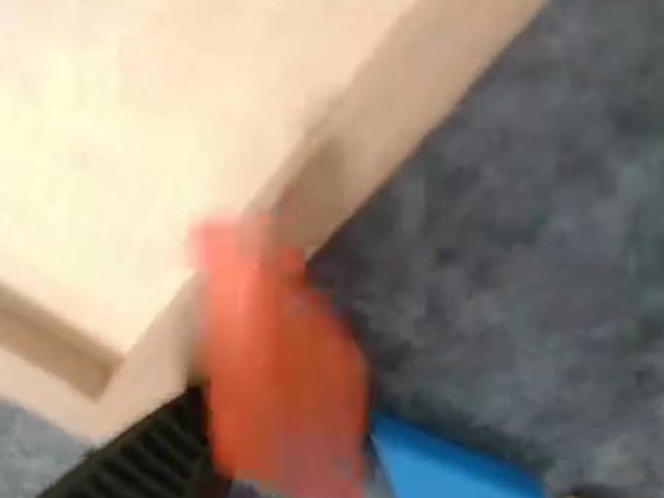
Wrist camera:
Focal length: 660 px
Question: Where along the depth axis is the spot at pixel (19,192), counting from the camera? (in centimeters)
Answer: Approximately 9.8 cm.

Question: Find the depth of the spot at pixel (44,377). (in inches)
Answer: Approximately 4.2 in.

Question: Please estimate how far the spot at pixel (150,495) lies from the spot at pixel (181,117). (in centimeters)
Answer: Approximately 5.3 cm.

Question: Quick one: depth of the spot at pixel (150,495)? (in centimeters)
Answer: Approximately 8.9 cm.

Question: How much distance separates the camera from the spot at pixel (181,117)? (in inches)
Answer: Approximately 3.6 in.

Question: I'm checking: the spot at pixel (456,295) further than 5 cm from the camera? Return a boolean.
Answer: True

